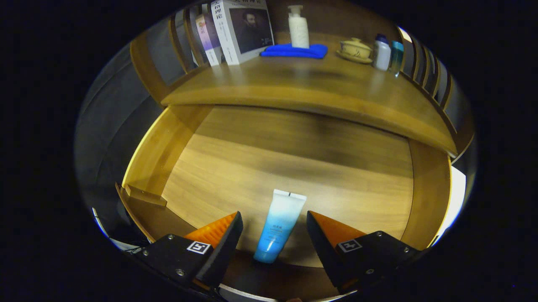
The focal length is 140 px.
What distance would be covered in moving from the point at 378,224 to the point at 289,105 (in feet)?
0.77

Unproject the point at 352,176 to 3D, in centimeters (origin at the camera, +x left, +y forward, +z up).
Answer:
(-12.4, 19.0, -3.7)

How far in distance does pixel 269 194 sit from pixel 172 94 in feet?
0.94

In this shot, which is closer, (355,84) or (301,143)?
(355,84)

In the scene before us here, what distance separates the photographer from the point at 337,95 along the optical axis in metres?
0.12

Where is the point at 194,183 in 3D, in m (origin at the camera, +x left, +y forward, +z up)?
(0.139, 0.212, -0.054)

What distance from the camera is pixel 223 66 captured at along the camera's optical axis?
0.24 m

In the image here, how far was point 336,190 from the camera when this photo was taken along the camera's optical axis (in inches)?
7.25

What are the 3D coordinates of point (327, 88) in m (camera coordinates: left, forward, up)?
(-0.063, 0.134, 0.092)

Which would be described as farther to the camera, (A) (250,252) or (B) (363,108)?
(A) (250,252)

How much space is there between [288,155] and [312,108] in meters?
0.11

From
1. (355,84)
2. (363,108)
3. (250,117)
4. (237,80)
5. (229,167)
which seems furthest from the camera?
(250,117)

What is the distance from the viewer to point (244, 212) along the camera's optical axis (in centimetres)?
18.0

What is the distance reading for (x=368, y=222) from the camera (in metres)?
0.15

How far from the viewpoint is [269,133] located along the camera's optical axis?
0.25 meters

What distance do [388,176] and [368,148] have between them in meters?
0.07

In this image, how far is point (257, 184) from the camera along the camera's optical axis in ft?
0.66

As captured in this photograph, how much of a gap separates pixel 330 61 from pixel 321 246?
0.35 m

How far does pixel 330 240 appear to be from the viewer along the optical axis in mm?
75

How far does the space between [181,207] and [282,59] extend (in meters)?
0.38

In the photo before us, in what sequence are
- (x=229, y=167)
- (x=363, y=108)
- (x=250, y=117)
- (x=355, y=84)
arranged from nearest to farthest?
1. (x=363, y=108)
2. (x=355, y=84)
3. (x=229, y=167)
4. (x=250, y=117)

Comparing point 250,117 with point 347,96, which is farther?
point 250,117

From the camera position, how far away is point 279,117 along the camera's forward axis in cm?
26.8
